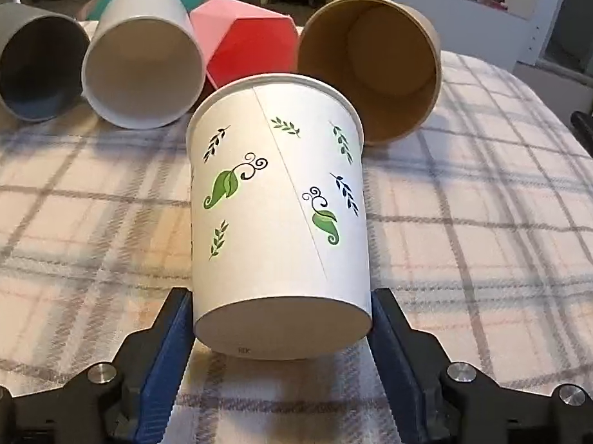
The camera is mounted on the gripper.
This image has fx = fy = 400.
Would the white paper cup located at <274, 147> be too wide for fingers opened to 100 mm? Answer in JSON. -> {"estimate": false}
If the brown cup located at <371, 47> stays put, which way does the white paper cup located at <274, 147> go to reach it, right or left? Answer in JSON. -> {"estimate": "right"}
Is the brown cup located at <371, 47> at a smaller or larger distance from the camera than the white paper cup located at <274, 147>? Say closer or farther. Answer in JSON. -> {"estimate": "farther"}
